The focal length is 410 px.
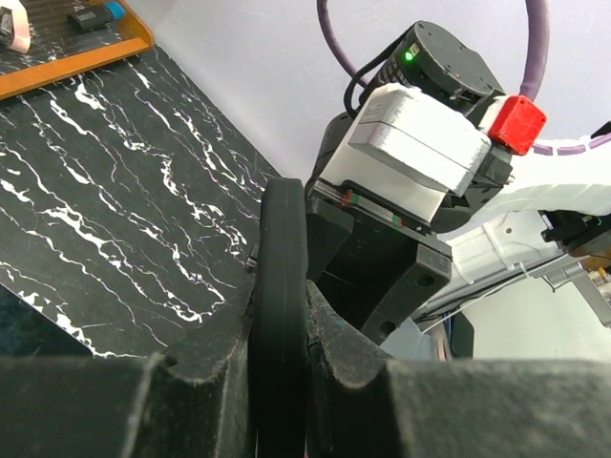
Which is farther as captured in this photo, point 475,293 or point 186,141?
point 475,293

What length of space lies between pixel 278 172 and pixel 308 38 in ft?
0.783

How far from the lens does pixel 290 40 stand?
0.688 m

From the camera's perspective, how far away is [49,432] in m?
0.029

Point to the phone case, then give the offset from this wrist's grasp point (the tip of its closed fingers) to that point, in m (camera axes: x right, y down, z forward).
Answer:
[9,320], offset (-0.228, 0.054, 0.167)

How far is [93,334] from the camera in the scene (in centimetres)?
37.0

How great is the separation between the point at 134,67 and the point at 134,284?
1.200 ft

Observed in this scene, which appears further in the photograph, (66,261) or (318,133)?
(318,133)

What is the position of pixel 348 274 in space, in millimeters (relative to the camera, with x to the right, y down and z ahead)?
(23, 24, 220)

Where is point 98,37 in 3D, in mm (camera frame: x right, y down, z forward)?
(-292, -271, 567)

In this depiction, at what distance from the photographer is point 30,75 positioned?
1.412 ft

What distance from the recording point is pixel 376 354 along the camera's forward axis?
0.080 m

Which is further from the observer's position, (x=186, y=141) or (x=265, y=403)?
(x=186, y=141)

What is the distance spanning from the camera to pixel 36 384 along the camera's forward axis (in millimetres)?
31

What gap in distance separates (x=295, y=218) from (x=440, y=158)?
0.235 feet

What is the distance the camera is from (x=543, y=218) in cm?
47.3

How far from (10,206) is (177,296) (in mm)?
187

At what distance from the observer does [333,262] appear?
21.6 centimetres
